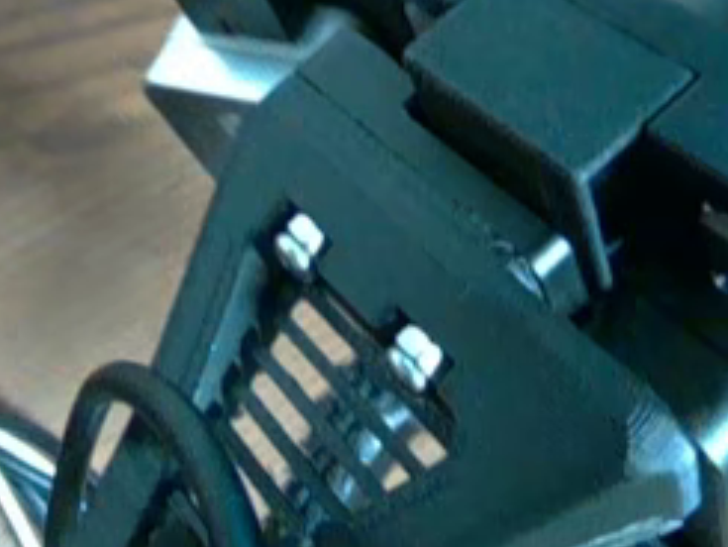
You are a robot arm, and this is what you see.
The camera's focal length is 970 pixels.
Depth of point [188, 173] from the viewer (inches)? Round it. Tell me briefly.
Somewhere near 12 inches.
What is the direct line distance between point [417, 269] and point [245, 280] (inches)? Round it. Tell me briefly.
Around 1 inch, point to point.
please estimate depth for point [438, 251]
Use inches. Round it. Answer in a sentence.
I'd say 4 inches.
depth of point [595, 444]
Use inches. Round it. Tell me briefly.
About 3 inches.
Estimate how far from the lens point [515, 524] is. Use inches. Round it. Tell me briefly.
Somewhere near 4 inches.
